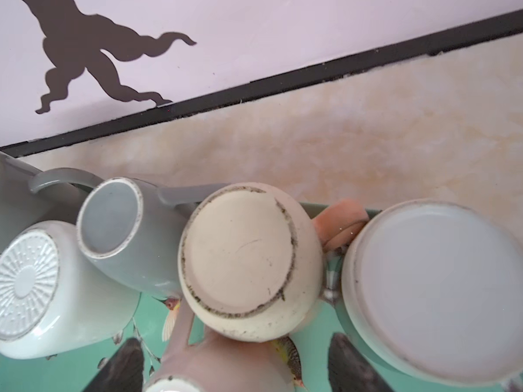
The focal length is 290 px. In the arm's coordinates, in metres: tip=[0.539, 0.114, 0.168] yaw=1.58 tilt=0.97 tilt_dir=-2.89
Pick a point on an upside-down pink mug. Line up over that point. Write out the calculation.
Upside-down pink mug: pixel (234, 383)
Where the gripper would land: (303, 350)
Error right in the picture ≈ -0.025 m
Error up in the picture ≈ -0.014 m
Picture right, in the arm's axes = (cos(yaw), sin(yaw)) = (cos(1.58), sin(1.58)) = (-0.009, 1.000)
Picture up, in the arm's axes = (-sin(yaw), cos(yaw)) = (-1.000, -0.009)
Move = error right · picture right + error up · picture up = -0.025 · (-0.009, 1.000) + (-0.014) · (-1.000, -0.009) = (0.014, -0.025) m
New position = tip + move = (0.539, 0.114) + (0.014, -0.025) = (0.553, 0.089) m
Length of the move = √(0.014² + (-0.025)²) = 0.029 m
Lined up before moving (within 0.02 m)? 0.029 ≥ 0.02, so no
